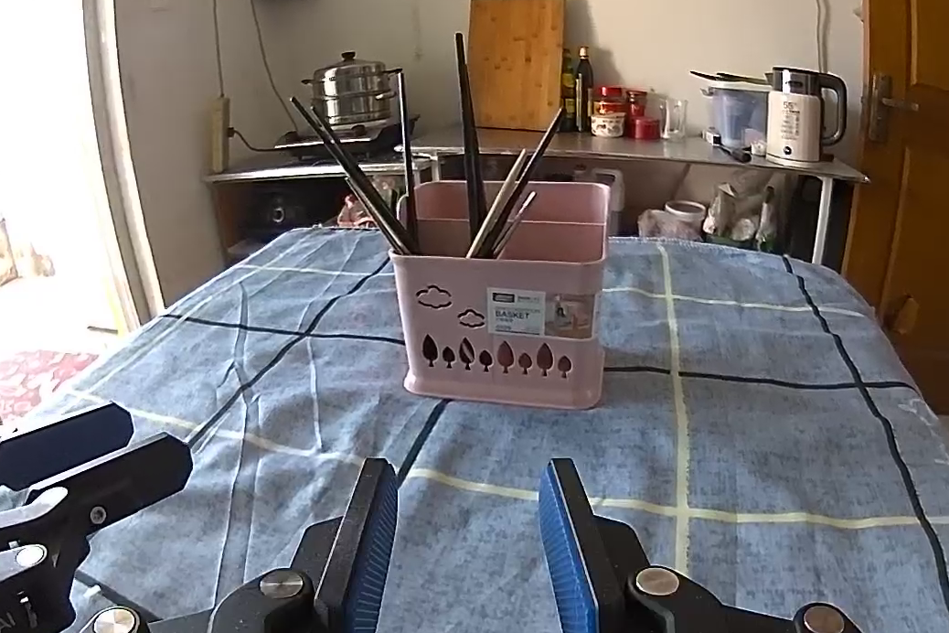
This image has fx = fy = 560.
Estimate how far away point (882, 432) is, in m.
0.320
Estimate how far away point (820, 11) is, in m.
1.269
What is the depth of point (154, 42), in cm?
128.0
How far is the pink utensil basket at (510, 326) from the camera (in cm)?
38.9
